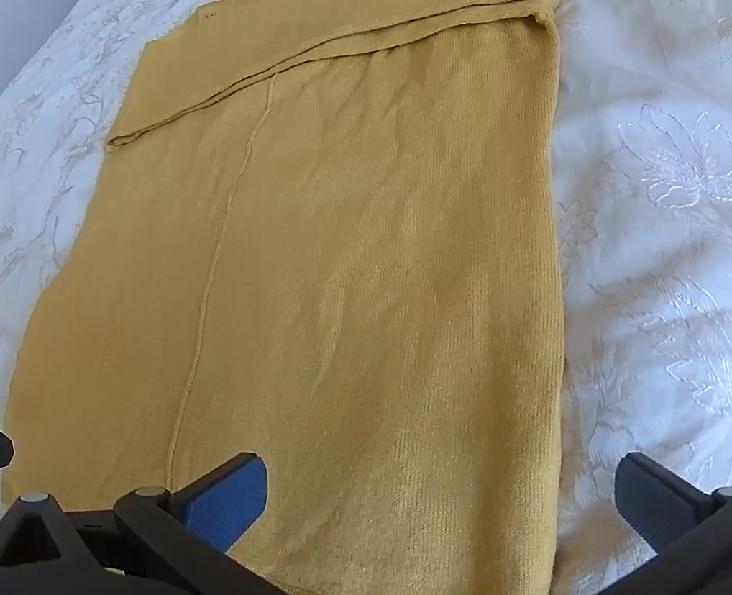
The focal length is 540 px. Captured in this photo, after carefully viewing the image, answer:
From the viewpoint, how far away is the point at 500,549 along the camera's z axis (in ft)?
0.547

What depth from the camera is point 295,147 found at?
1.039ft

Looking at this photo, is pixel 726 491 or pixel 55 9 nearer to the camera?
pixel 726 491

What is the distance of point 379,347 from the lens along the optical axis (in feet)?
0.738

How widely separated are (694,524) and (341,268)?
0.649ft

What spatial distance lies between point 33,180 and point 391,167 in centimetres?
48.1

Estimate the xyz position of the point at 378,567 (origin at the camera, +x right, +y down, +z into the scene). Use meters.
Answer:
(0.002, 0.101, 0.184)

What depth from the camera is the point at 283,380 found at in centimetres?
24.4

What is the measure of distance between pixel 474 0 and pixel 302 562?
335 mm

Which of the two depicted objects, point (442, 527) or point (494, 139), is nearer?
point (442, 527)

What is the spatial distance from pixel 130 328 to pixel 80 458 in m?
0.089

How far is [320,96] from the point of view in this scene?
33.3cm

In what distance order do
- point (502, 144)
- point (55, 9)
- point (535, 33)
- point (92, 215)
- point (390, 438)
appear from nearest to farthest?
point (390, 438) → point (502, 144) → point (535, 33) → point (92, 215) → point (55, 9)

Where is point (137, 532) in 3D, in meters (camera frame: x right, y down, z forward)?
(-0.038, 0.037, 0.075)

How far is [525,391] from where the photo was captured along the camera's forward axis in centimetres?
18.4

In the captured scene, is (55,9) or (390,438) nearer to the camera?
(390,438)

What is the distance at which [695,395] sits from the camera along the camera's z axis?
0.511 feet

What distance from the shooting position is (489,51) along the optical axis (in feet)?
0.927

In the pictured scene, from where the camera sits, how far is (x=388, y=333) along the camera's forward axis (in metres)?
0.226

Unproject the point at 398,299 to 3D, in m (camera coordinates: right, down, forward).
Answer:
(0.014, 0.001, 0.232)

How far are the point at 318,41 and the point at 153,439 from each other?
11.08 inches

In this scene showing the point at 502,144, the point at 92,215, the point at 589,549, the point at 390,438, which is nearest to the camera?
the point at 589,549

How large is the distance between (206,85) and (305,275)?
0.810ft
